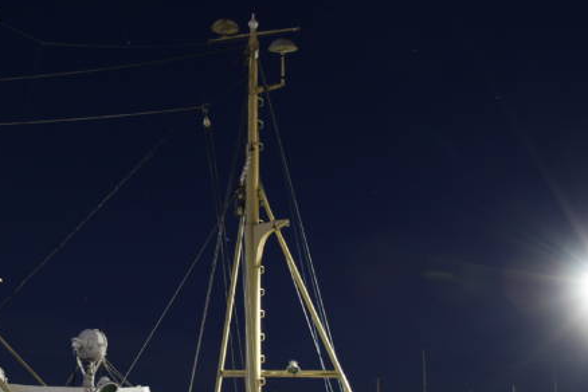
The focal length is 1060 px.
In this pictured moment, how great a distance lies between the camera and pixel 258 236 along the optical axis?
21.4m

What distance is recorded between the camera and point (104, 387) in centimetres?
1325

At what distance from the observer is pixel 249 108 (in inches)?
848

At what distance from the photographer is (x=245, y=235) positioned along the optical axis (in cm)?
2142
